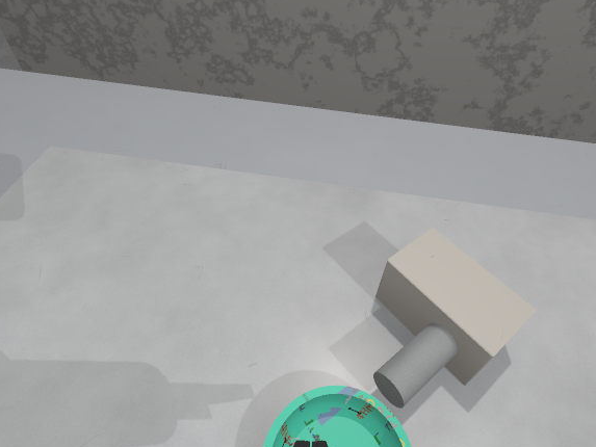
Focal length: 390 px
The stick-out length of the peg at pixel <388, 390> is 4.1 cm.
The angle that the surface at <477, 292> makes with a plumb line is 90°.
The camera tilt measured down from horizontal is 49°.
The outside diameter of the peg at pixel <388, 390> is 1.9 cm.
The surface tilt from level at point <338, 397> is 66°.
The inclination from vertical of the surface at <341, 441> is 90°.
